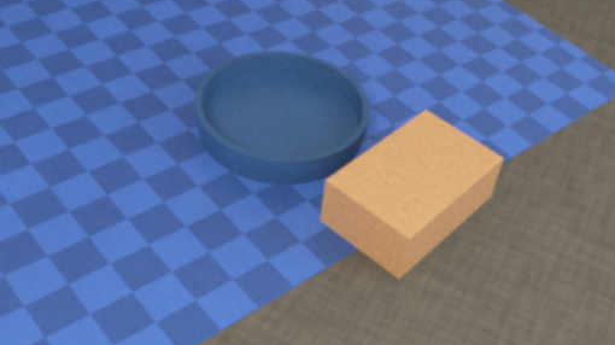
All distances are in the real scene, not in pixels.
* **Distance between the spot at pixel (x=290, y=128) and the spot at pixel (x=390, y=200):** 10 cm
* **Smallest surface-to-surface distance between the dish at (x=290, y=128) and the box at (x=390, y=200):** 2 cm
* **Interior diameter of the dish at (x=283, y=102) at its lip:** 10 cm
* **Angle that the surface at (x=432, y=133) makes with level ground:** 0°
